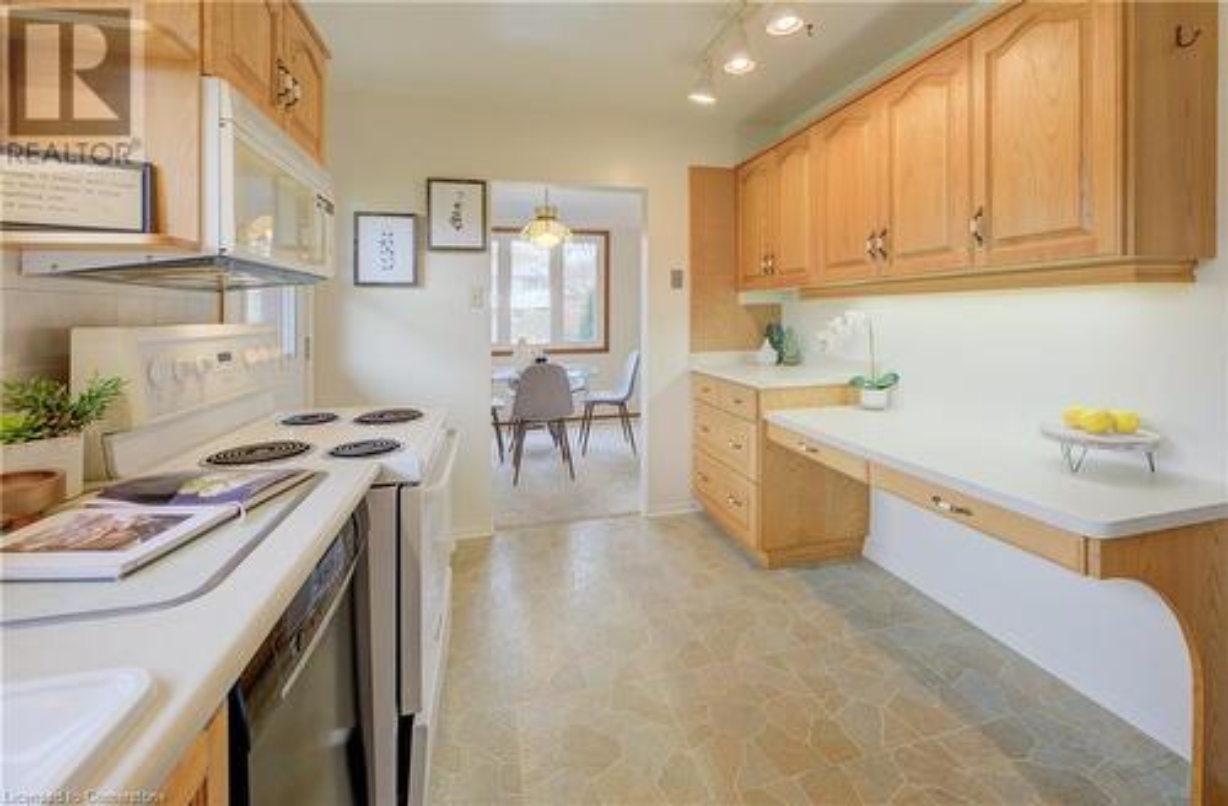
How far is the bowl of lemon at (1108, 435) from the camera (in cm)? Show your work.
Endpoints: (1042, 434), (1159, 434)
True size ≈ 31.3 cm
Apparent size = 1159 - 1042 = 117 px
Focal length ≈ 600 px
Distance = focal length · true size / apparent size = 600 · 31.3 / 117 = 160.5 cm
